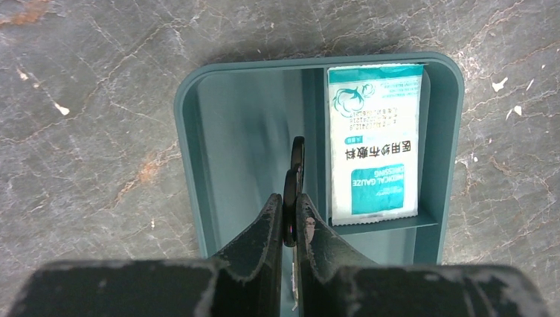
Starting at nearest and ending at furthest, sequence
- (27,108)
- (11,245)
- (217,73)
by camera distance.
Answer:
(217,73) → (27,108) → (11,245)

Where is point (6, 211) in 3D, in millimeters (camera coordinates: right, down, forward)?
(-168, 33, 203)

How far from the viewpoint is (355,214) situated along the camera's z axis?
0.207 m

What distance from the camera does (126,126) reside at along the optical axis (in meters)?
0.192

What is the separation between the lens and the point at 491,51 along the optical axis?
19.5cm

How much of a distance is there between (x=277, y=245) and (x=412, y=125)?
14.5 centimetres

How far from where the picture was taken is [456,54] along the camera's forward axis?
0.193 metres

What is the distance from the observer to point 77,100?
184 millimetres

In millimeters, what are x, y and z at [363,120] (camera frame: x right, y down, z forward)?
(49, -23, 188)

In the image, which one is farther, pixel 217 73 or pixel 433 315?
pixel 217 73

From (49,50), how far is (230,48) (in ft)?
0.313

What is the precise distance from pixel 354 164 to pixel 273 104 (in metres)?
0.062

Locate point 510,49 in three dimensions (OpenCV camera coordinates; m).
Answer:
(0.146, -0.069, 0.195)

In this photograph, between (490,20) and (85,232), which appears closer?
(490,20)

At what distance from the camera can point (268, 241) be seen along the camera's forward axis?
88mm

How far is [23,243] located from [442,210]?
270 millimetres

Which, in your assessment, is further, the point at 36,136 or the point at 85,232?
the point at 85,232

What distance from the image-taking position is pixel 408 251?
24.0 centimetres

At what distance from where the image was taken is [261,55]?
185 mm

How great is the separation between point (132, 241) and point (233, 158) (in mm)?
90

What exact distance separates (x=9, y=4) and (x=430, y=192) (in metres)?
0.259

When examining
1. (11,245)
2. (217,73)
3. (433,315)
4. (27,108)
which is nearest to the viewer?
(433,315)

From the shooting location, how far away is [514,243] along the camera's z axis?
25.0cm
